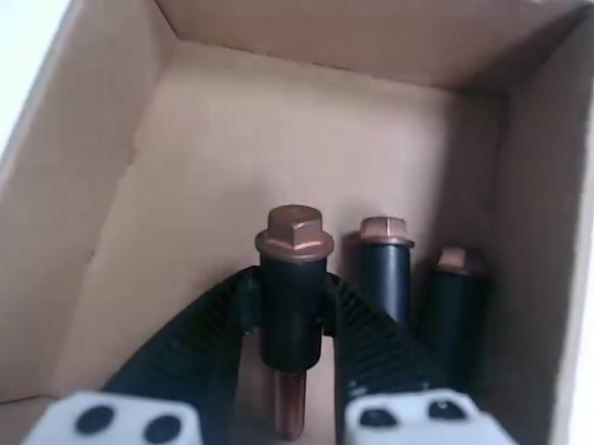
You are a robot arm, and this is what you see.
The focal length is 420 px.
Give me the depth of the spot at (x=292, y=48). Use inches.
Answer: 6.7
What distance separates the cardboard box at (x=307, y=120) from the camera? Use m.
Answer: 0.171
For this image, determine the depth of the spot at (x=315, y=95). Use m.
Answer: 0.173
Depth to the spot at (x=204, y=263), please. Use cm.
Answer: 15.8
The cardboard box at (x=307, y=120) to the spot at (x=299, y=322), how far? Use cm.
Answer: 8.6
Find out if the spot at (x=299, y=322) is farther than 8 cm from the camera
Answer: yep
